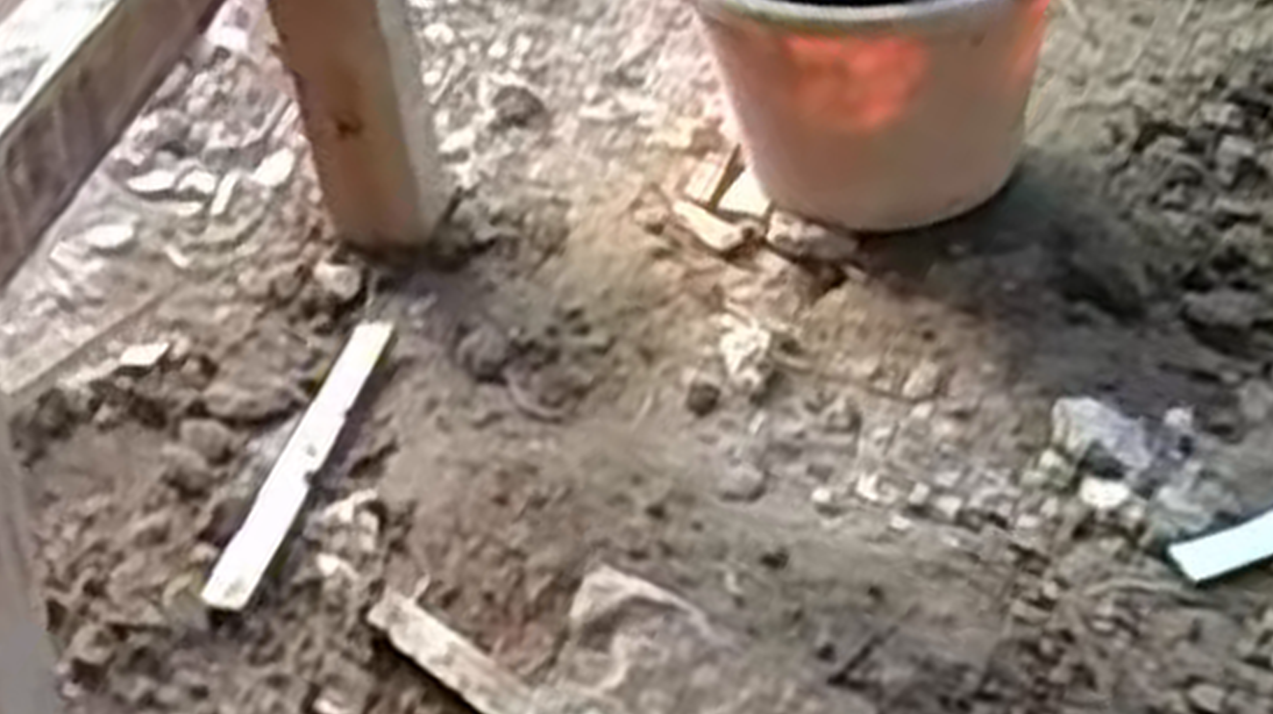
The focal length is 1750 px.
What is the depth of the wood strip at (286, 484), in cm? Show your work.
Opposite edges: (382, 320), (217, 610)
True size ~ 16.6 cm
Size in the image = sqrt((382 - 217)**2 + (610 - 320)**2) = 334 px
Distance = focal length * true size / size in the image = 1750 * 16.6 / 334 = 87.0 cm
